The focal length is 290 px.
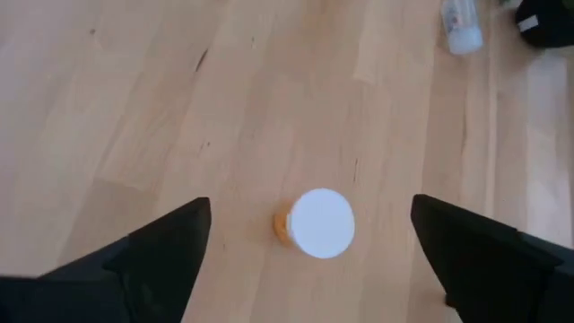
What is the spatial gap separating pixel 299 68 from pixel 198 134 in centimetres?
11.7

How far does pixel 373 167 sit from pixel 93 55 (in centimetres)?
26.6

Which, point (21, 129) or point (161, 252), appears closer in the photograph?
point (161, 252)

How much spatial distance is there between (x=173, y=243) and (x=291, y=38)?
260mm

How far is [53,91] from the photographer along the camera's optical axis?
22.3 centimetres

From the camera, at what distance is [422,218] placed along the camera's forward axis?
10.0 centimetres

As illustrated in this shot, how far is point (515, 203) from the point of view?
0.325m

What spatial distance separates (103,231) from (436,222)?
0.727 ft

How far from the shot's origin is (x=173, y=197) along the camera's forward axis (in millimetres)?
231

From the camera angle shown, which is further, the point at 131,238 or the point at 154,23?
the point at 154,23

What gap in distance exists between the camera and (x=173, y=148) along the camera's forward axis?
238 millimetres

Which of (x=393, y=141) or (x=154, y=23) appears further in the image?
(x=393, y=141)

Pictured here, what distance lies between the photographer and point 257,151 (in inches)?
10.13

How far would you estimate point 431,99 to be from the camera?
0.324m

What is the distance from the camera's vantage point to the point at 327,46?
30.0cm

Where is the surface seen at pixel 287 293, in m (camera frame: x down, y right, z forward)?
(0.111, 0.000, 0.239)

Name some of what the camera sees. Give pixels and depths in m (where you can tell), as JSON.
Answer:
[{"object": "clear bottle", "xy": [457, 26]}, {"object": "orange bottle", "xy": [313, 223], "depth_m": 0.189}, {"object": "wooden tabletop", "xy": [179, 99], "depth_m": 0.248}]

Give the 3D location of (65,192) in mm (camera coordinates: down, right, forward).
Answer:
(24, -162, 211)
